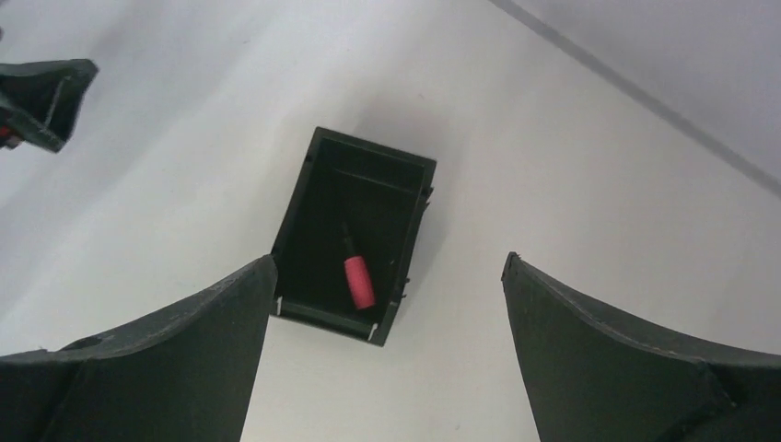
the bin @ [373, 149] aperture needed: 12.0cm
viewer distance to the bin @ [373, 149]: 37.4cm
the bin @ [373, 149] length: 18.1cm
